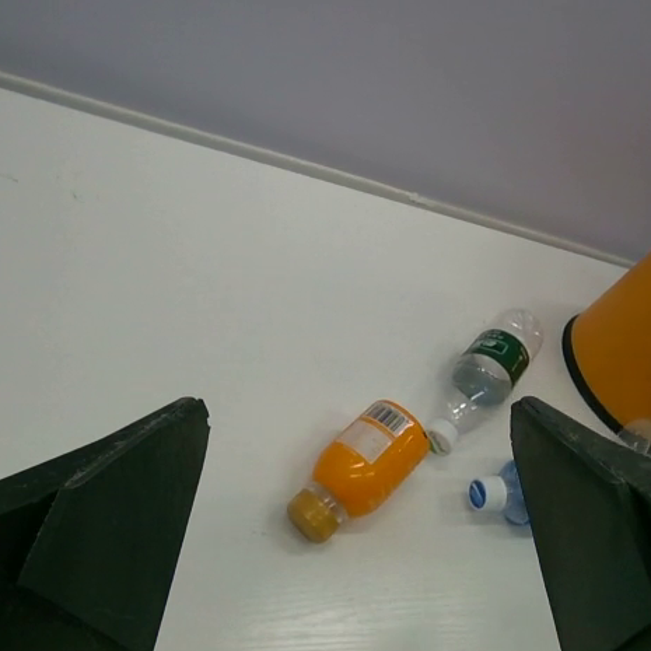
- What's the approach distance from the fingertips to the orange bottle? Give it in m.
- about 0.115 meters
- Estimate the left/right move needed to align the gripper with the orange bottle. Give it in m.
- 0.002 meters to the right
